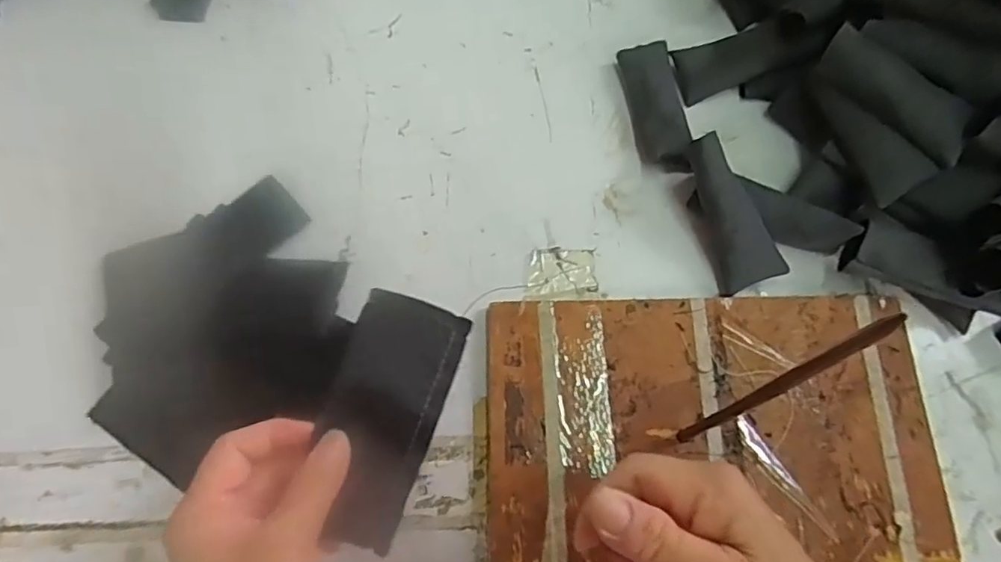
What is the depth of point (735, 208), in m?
0.387
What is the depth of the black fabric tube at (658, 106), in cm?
44.4
